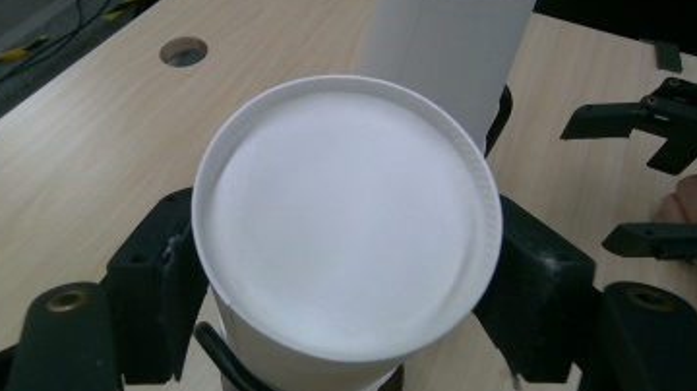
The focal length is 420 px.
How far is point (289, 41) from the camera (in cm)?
43.9
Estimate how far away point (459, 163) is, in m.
0.081
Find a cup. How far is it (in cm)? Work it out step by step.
Pixel: (345, 211)
Opposite edges: (234, 114), (435, 337)
Size in the image = √((435 - 234)² + (337 - 114)²) = 300 px
True size ≈ 5.2 cm
Distance from the camera = focal length × true size / size in the image = 420 × 5.2 / 300 = 7.3 cm
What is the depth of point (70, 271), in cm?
29.1
